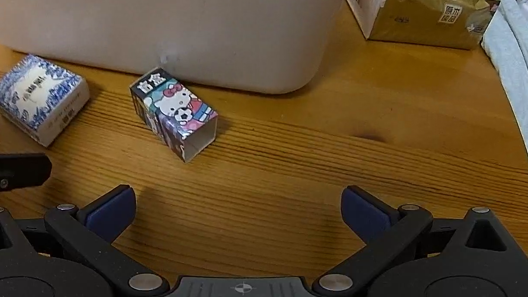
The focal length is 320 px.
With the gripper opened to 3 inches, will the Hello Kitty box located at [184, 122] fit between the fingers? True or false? true
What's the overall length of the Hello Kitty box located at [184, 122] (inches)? 2.2
